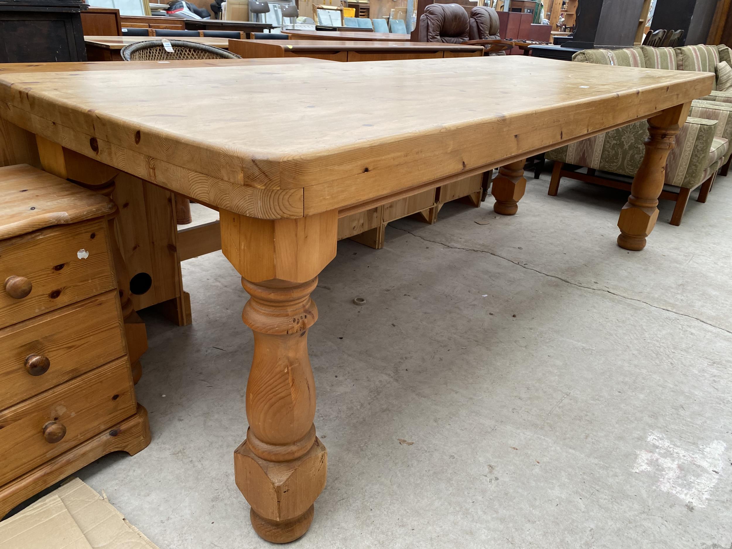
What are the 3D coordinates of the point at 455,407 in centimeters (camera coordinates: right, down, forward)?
(23, 35, 135)

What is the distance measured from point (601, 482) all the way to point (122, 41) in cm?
289

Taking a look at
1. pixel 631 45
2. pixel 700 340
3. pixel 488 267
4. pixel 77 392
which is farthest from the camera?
pixel 631 45

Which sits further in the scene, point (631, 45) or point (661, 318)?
point (631, 45)

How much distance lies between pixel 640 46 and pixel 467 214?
6.31 ft

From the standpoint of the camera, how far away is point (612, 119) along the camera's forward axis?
4.57ft

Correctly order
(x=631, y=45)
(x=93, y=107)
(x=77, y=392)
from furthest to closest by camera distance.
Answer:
(x=631, y=45), (x=77, y=392), (x=93, y=107)

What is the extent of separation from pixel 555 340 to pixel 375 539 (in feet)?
3.19

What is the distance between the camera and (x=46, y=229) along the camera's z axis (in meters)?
0.87

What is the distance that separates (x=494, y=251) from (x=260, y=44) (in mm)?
1748

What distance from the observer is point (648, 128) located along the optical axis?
2541mm

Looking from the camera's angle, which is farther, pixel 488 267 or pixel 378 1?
pixel 378 1

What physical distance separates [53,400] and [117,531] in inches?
10.6

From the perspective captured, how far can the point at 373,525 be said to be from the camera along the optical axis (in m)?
1.00

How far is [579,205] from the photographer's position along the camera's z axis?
312 centimetres

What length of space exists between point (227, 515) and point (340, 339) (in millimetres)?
692

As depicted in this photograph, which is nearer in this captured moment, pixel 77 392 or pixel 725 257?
pixel 77 392

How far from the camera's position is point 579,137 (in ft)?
4.38

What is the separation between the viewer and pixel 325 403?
1.33 meters

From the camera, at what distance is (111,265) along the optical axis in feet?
3.26

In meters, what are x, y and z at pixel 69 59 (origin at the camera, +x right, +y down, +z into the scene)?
(-1.14, -0.82, 1.97)

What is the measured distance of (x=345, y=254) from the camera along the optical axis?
7.44ft

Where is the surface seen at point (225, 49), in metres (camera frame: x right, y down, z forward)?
(-0.83, -1.33, 3.03)
